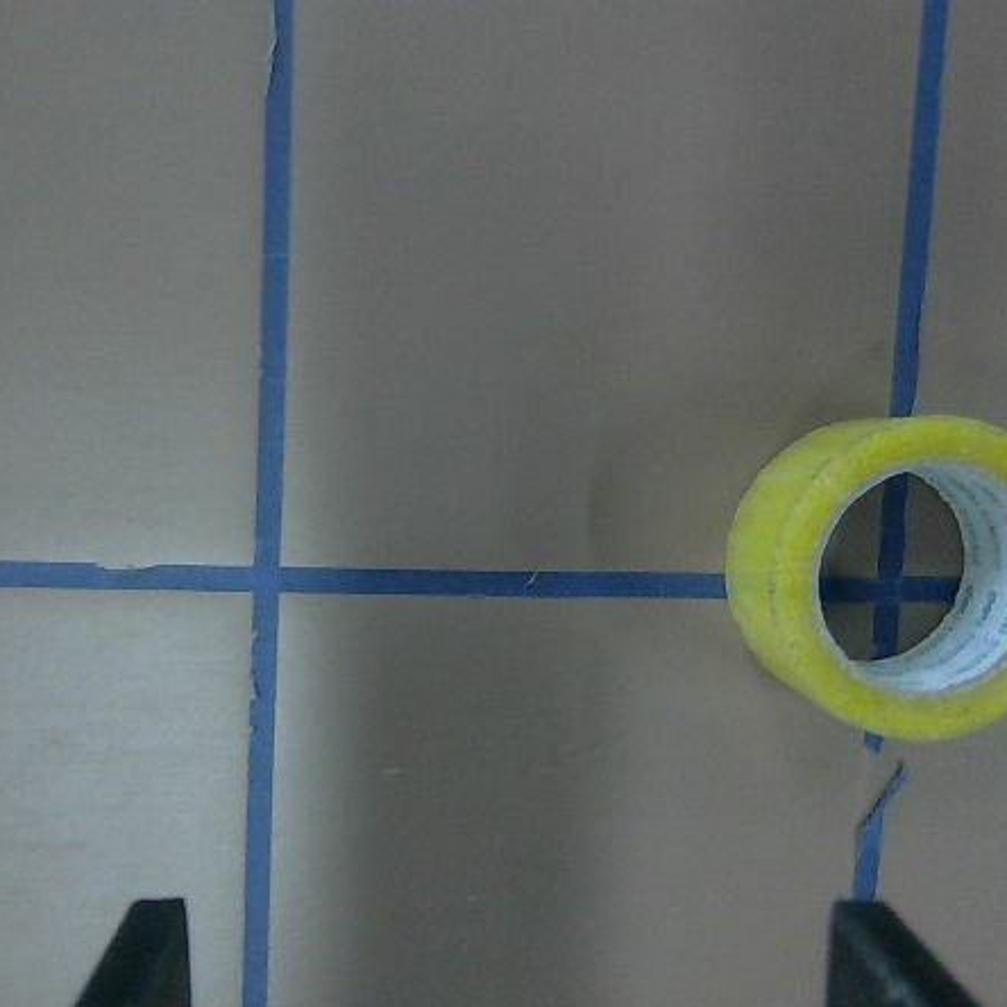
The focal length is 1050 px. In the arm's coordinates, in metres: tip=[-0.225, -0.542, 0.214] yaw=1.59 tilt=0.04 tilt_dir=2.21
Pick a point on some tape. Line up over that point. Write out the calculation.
Tape: at (1005, 636)
Going straight down, the gripper lands at: (435, 655)
Gap right in the image ≈ 0.185 m
Gap up in the image ≈ 0.010 m
Image right, in the arm's axes = (cos(yaw), sin(yaw)) = (cos(1.59), sin(1.59)) = (-0.019, 1.000)
Image up, in the arm's axes = (-sin(yaw), cos(yaw)) = (-1.000, -0.019)
Move = gap right × image right + gap up × image up = 0.185 × (-0.019, 1.000) + 0.010 × (-1.000, -0.019) = (-0.014, 0.185) m
Target = tip + move = (-0.225, -0.542) + (-0.014, 0.185) = (-0.239, -0.357) m
Length of the move = √((-0.014)² + 0.185²) = 0.186 m
Lined up to begin with (within 0.02 m)? 0.186 ≥ 0.02, so no
